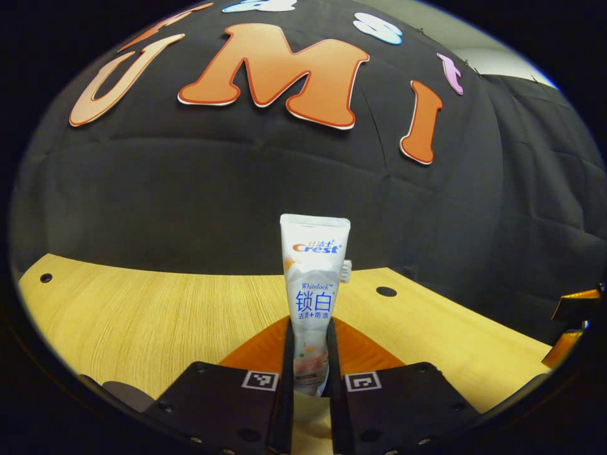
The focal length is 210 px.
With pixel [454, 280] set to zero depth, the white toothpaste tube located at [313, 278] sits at -27.4in.
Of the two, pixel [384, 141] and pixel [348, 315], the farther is pixel [384, 141].
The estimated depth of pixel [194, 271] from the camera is 17.0in.
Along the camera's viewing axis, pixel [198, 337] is 10.3in out.
